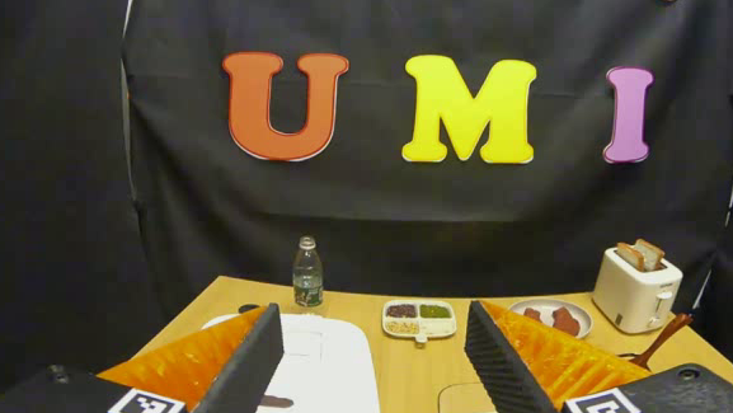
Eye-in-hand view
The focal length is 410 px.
Operator: How far is the wooden spoon near column 667, row 331 from me, looking through this camera (mm)? Reply in plain English.
Robot: The wooden spoon near column 667, row 331 lies at roughly 450 mm from the camera.
Operator: Tell me the distance from the camera to pixel column 324, row 57. I need it in mm. Reply in plain English.
Robot: The depth of pixel column 324, row 57 is 920 mm.
Operator: Calculate the distance from the bottle near column 308, row 273 to pixel column 324, row 57. I need it in mm. Reply in plain English.
Robot: The distance of the bottle near column 308, row 273 from pixel column 324, row 57 is about 576 mm.
Operator: Depth estimate for the toaster near column 635, row 286, please. I need it in mm. Reply in plain English.
Robot: The toaster near column 635, row 286 is at a depth of 658 mm.
Operator: Checking: how far is the bottle near column 308, row 273 from my camera right now (mm)? Reply in plain English.
Robot: The depth of the bottle near column 308, row 273 is 760 mm.
